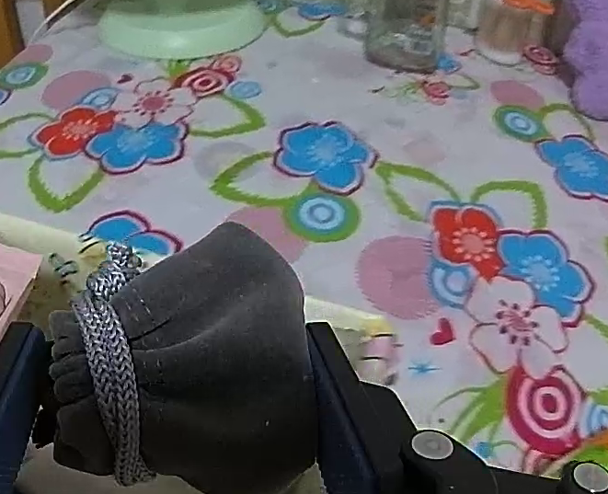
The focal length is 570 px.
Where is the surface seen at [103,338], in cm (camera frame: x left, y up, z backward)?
(3.7, -1.7, -10.0)

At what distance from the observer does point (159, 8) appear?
1.697 feet

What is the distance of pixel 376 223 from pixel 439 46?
0.229 m

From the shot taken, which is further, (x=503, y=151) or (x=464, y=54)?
(x=464, y=54)

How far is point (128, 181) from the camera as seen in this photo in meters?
0.367

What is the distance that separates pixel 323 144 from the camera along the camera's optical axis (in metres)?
0.415

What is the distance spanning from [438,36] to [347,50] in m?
0.095

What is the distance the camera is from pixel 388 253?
34.3 cm

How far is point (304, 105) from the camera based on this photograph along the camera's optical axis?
453 mm

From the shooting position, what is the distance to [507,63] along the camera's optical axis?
0.547 m

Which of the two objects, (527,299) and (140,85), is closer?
(527,299)

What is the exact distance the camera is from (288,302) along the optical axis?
113 millimetres

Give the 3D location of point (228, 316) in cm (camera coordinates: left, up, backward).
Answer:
(1.4, -1.3, -10.8)

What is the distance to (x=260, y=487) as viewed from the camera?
0.101 m

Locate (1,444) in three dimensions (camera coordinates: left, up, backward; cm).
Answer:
(4.7, -3.4, -7.9)

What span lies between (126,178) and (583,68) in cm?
43.2

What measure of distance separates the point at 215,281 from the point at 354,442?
4.5 cm

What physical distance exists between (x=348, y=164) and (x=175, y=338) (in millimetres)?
311

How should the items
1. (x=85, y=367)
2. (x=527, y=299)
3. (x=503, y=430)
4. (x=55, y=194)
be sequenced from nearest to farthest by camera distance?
1. (x=85, y=367)
2. (x=503, y=430)
3. (x=527, y=299)
4. (x=55, y=194)

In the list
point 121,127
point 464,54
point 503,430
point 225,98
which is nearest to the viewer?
point 503,430

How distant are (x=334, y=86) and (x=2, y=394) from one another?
1.428ft

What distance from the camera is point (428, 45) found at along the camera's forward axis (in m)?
0.487

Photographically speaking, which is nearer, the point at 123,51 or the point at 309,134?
the point at 309,134
